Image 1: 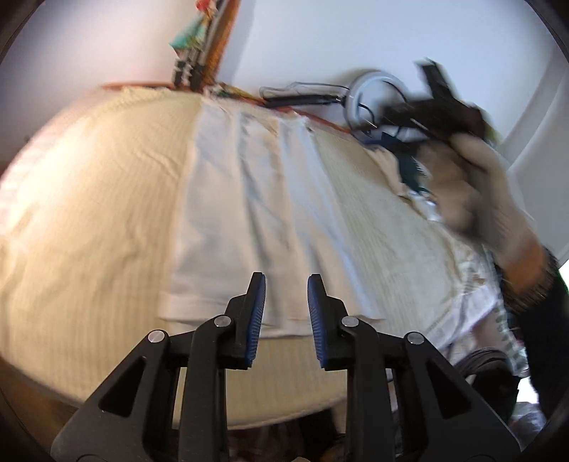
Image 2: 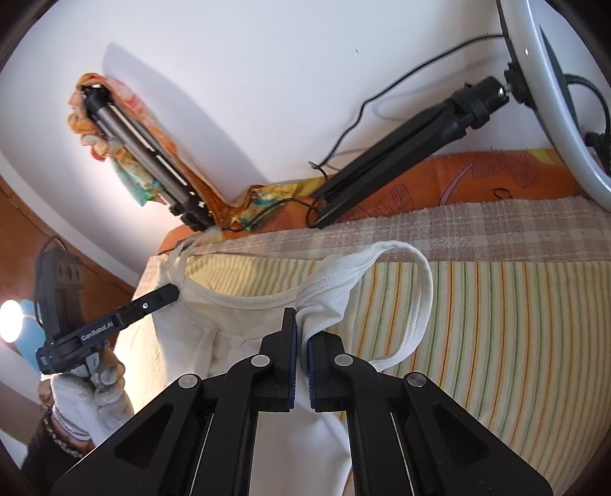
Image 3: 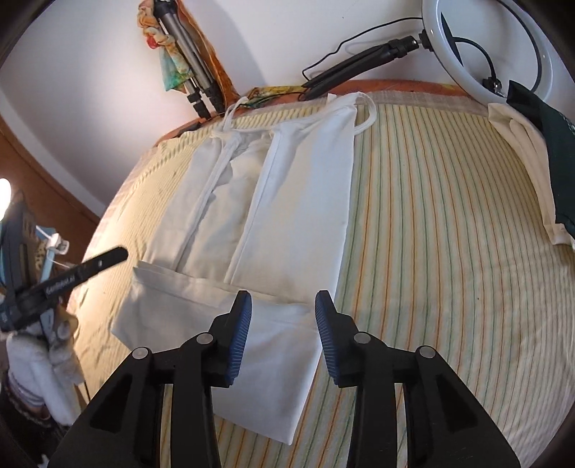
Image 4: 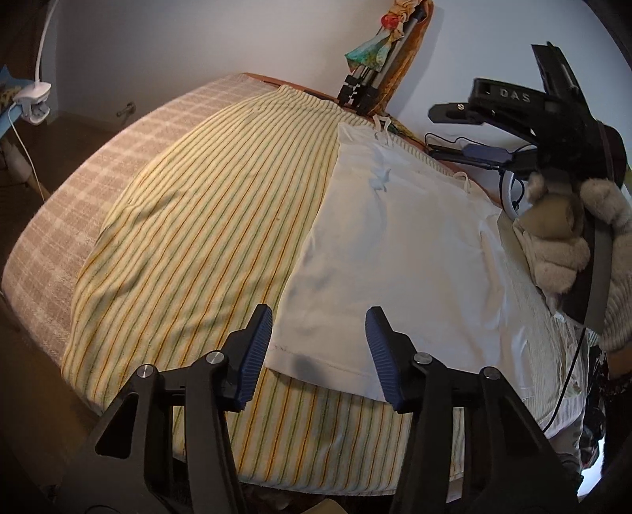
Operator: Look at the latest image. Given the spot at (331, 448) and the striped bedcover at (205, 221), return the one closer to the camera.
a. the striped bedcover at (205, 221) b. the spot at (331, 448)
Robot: b
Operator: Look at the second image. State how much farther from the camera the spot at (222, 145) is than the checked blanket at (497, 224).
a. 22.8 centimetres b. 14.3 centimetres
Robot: b
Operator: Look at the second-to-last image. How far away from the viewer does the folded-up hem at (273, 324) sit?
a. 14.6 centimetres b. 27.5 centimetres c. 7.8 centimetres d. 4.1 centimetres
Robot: a
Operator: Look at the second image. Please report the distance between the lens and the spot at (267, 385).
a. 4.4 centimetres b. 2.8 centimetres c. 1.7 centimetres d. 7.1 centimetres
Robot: d
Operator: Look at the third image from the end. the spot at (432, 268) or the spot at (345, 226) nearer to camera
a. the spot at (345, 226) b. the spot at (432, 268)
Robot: b
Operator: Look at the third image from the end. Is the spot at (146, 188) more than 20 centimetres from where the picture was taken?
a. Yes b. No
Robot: a
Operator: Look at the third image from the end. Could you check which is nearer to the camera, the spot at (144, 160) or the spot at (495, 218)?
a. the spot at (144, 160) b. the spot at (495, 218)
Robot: b
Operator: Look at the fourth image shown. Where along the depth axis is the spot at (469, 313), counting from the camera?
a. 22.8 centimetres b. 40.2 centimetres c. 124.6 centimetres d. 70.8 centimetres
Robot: a
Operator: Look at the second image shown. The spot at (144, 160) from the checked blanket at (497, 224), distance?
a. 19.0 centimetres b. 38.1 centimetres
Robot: b
